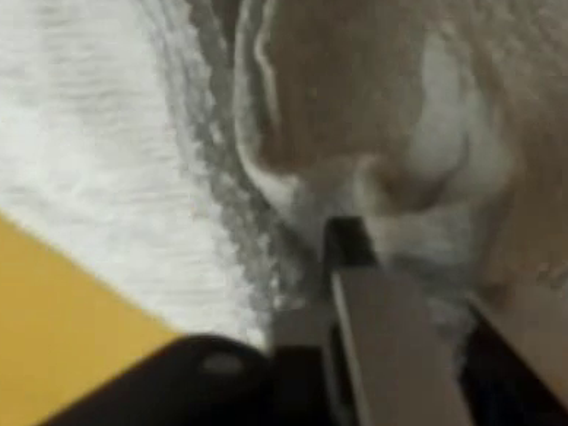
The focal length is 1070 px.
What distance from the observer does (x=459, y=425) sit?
105mm

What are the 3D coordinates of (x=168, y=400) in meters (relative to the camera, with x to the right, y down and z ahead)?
(-0.012, 0.019, 0.112)

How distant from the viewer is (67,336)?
47.2 centimetres

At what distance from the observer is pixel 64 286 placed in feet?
1.446

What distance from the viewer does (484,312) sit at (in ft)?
0.464

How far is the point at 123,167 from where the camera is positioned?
0.350 meters

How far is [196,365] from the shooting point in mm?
118

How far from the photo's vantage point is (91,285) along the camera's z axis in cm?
43.5

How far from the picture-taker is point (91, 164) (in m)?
0.350

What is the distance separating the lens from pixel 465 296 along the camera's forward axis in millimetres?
149
